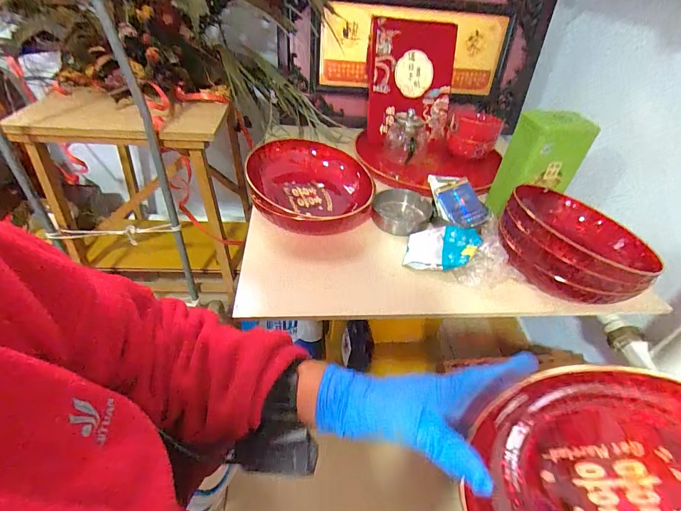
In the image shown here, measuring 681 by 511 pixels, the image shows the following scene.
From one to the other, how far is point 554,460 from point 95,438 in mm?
334

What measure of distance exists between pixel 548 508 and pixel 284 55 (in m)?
0.903

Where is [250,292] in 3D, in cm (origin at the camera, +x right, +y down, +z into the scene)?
(-16.7, 6.8, 65.2)

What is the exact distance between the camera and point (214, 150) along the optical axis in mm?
971

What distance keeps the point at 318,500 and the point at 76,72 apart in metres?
1.062

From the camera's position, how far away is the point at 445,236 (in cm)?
51.8

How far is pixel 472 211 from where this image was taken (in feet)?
1.880

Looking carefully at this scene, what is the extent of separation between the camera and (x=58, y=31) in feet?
2.505

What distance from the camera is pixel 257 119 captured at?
2.761 ft

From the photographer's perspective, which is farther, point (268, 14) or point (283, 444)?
point (268, 14)

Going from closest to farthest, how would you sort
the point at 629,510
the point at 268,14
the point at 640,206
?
the point at 629,510 < the point at 640,206 < the point at 268,14

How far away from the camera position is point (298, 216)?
497 millimetres

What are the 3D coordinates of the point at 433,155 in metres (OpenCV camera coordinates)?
(0.203, -0.218, 0.765)

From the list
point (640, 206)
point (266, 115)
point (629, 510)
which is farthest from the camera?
point (266, 115)

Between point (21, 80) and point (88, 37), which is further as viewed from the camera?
point (21, 80)

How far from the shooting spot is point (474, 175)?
795mm

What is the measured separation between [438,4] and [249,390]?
0.846 metres

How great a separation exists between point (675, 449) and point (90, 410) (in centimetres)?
38.7

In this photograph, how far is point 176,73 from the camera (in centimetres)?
77.0

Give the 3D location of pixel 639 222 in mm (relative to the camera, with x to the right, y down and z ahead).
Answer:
(554, -60, 652)

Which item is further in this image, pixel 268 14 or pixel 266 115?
pixel 266 115

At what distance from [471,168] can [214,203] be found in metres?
0.567

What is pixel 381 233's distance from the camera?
557 mm
